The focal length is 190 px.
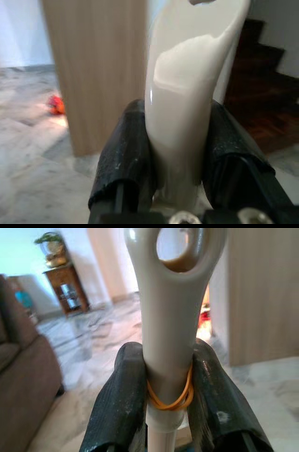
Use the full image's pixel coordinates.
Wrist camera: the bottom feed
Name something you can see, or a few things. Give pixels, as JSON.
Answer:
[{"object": "broom handle", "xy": [171, 321]}]

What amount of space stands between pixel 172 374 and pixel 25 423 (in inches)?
43.58

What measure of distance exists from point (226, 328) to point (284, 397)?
1.441 feet

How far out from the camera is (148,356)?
2.91 inches

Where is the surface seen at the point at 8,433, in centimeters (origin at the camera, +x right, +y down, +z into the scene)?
(-61.2, 40.7, 82.4)

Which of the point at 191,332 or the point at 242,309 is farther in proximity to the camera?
the point at 242,309

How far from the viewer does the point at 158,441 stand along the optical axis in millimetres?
112

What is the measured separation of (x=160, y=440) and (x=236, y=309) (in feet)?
3.21

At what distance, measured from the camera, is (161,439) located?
11.0 cm

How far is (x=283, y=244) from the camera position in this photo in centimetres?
81.7

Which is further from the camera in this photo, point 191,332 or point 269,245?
point 269,245

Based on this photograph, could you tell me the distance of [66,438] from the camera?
1013 millimetres

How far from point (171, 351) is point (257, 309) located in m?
1.05

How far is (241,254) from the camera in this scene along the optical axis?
837 millimetres

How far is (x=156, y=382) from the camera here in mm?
76

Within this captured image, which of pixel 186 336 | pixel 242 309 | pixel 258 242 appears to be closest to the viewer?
pixel 186 336

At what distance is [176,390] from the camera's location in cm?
7.8

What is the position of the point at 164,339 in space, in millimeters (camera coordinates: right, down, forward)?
(5, 0, 66)
